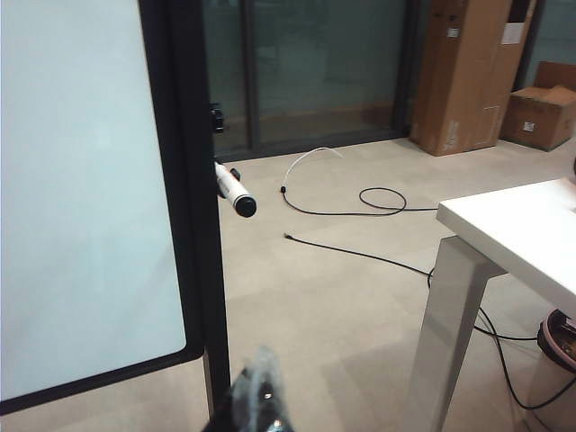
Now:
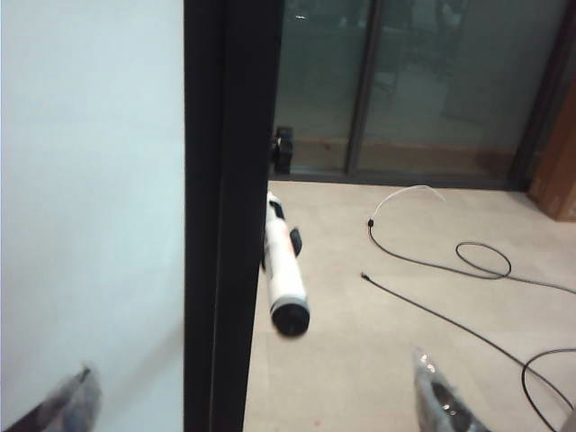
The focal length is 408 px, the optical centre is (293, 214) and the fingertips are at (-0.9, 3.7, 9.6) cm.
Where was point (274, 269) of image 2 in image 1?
[228, 187]
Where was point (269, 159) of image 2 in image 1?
[213, 120]
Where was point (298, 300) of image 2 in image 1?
[248, 195]
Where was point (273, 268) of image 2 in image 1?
[227, 187]
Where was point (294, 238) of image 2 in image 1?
[234, 173]
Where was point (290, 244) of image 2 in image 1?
[232, 176]
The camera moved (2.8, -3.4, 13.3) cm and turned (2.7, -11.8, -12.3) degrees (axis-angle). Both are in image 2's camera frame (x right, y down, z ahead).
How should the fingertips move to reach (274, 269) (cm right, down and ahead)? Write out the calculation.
Same point in image 1: (228, 187)
Lens distortion: small
Without the rotation = (228, 187) rotated by (-2.7, 11.8, 12.3) degrees = (317, 202)
Disparity in y = 202 - 269 = -67 px
Pixels from centre = 202 - 214 = -12 px
Depth = (focal length * move down - pixels from centre * move ahead) / disparity = (408 * (-3.4) - (-12) * 13.3) / (-67) = (-1387.2 - (-159.6)) / (-67) = -1227.6 / (-67) = 18.3 cm
Right of the camera = (x - centre x) * depth / focal length = (274 - 293) * 18.3 / 408 = -0.9 cm
Down from the camera = (y - centre y) * depth / focal length = (269 - 214) * 18.3 / 408 = 2.5 cm
Offset = (right, down, depth) - fingertips = (-0.9, 2.5, 18.3) - (-0.9, 3.7, 9.6) = (0.0, -1.2, 8.7) cm
Between the fingers? no
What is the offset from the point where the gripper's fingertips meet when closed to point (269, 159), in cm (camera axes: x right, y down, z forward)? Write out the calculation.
Same point in image 1: (213, 120)
Lens distortion: small
Without the rotation = (213, 120) rotated by (-2.7, 11.8, 12.3) degrees = (317, 136)
Disparity in x = 317 - 269 = 48 px
Pixels from centre = 317 - 293 = 24 px
Depth = (focal length * move right - pixels from centre * move ahead) / disparity = (408 * 2.8 - 24 * 13.3) / 48 = (1142.4 - 319.2) / 48 = 823.2 / 48 = 17.2 cm
Right of the camera = (x - centre x) * depth / focal length = (269 - 293) * 17.2 / 408 = -1.0 cm
Down from the camera = (y - centre y) * depth / focal length = (159 - 214) * 17.2 / 408 = -2.3 cm
Offset = (right, down, depth) - fingertips = (-1.0, -2.3, 17.2) - (-0.9, 3.7, 9.6) = (-0.1, -6.0, 7.6) cm
Between the fingers? no
